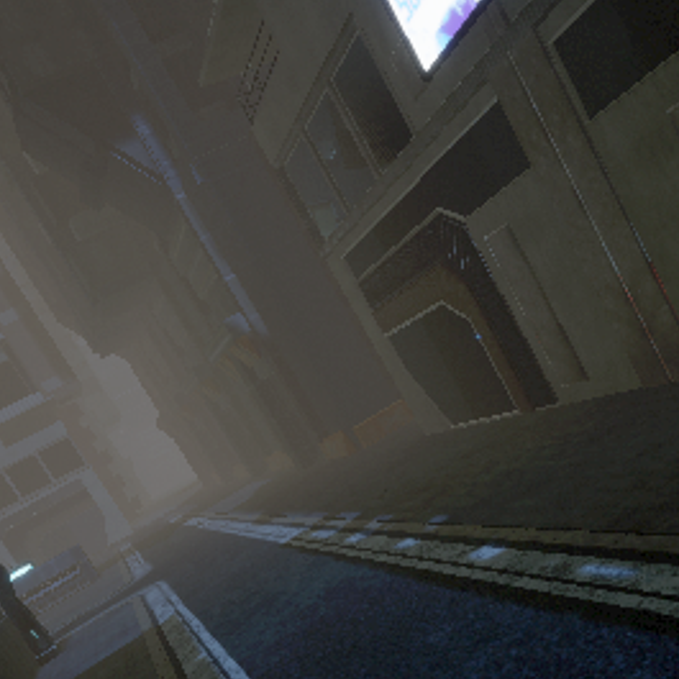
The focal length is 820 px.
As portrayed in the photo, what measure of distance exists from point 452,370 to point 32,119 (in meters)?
22.0

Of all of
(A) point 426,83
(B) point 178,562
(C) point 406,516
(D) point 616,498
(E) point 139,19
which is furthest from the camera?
(E) point 139,19

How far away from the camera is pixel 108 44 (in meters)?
34.2

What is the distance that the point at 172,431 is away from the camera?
230 ft

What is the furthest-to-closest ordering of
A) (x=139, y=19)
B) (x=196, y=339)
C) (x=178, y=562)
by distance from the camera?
(x=196, y=339)
(x=139, y=19)
(x=178, y=562)

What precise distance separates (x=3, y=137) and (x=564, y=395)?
36.3m

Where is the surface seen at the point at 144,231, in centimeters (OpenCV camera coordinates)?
(-967, -513, 4552)

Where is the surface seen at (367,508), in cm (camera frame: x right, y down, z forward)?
(66, 386, 1832)

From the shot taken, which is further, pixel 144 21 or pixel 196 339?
pixel 196 339

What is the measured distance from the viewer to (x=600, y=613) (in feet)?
22.5

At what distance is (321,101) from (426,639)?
15483 millimetres

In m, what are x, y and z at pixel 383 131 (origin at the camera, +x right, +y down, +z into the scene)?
(1.08, -4.47, 19.31)

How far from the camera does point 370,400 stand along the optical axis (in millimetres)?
31898

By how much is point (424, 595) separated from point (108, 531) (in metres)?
59.7

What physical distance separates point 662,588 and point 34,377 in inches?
2678

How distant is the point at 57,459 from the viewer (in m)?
65.9

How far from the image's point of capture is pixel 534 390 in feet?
59.7

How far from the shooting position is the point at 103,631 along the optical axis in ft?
75.4

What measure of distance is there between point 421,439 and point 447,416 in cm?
187

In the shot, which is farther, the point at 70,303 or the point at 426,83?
the point at 70,303

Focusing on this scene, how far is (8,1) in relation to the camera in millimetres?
33863

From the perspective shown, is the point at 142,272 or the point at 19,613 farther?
the point at 142,272

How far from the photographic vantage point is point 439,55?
15.3 meters
